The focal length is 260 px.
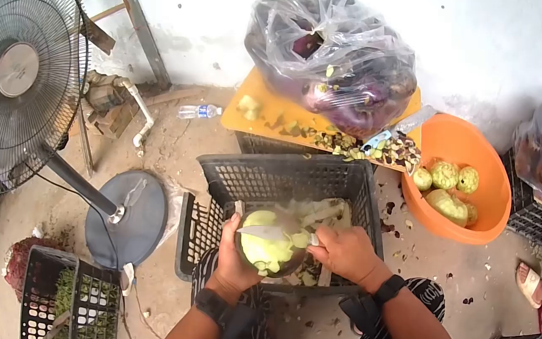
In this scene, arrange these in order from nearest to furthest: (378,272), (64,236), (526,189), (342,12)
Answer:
(378,272)
(342,12)
(526,189)
(64,236)

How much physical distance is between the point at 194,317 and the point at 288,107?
2.060 feet

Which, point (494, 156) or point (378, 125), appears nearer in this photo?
point (378, 125)

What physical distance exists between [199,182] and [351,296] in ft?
2.541

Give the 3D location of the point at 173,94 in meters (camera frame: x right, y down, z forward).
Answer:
(-0.528, -0.417, 1.293)

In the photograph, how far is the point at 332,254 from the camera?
1.129 feet

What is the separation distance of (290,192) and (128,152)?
0.813 m

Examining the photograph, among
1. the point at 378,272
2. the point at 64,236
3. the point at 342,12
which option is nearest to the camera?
the point at 378,272

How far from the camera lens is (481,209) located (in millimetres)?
774

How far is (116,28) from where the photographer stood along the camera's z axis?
3.380 feet

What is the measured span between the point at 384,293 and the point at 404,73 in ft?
1.686

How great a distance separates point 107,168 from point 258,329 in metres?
1.092

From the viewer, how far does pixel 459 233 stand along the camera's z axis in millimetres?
632

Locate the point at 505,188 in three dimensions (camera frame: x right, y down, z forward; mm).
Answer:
(889, 28, 679)

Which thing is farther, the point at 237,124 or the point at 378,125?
the point at 237,124

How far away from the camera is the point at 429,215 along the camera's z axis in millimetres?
659

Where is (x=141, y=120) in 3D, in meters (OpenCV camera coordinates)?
(-0.671, -0.273, 1.211)

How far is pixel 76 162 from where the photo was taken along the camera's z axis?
112.1cm

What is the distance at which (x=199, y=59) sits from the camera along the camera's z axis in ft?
3.817

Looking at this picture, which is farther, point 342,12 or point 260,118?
point 260,118

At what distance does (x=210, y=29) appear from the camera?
3.325 feet

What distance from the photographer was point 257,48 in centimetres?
60.4

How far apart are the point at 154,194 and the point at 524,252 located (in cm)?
162.6
